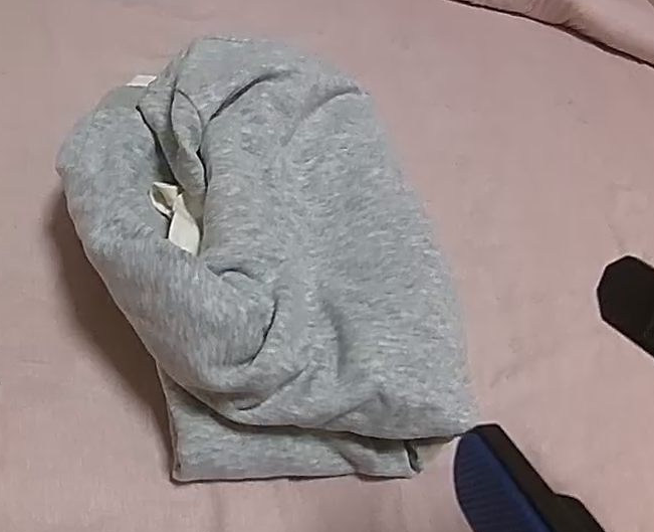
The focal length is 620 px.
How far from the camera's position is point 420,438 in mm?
287

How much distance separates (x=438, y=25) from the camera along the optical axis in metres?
0.683

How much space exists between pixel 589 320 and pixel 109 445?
1.119 ft

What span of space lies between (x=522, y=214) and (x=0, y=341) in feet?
1.282

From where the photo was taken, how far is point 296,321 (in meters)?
0.256

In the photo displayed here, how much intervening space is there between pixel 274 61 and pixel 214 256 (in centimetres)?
12.9

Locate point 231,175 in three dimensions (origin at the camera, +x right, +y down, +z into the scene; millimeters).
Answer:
(-42, -40, 268)

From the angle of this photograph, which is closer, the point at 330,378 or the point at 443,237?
the point at 330,378

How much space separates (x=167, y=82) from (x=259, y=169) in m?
0.080

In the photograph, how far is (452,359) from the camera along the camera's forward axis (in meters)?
0.284

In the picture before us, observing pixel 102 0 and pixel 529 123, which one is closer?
pixel 102 0

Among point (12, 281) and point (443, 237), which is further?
point (443, 237)

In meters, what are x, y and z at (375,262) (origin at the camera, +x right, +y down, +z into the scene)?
(0.024, -0.001, 0.302)

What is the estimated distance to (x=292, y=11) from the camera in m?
0.588

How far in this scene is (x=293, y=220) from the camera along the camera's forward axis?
12.22 inches

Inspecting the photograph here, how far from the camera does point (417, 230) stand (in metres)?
0.314

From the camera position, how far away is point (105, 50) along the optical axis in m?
0.447
